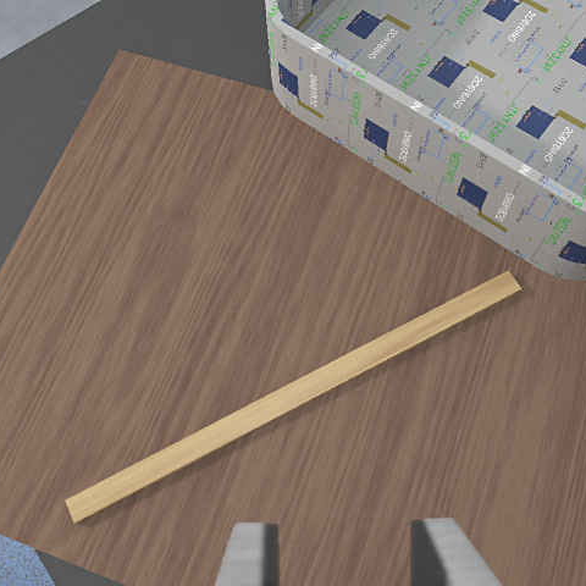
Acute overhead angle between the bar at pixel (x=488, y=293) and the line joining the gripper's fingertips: 26°
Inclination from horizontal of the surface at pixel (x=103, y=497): 0°
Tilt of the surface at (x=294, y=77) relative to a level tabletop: 90°
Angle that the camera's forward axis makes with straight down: 22°
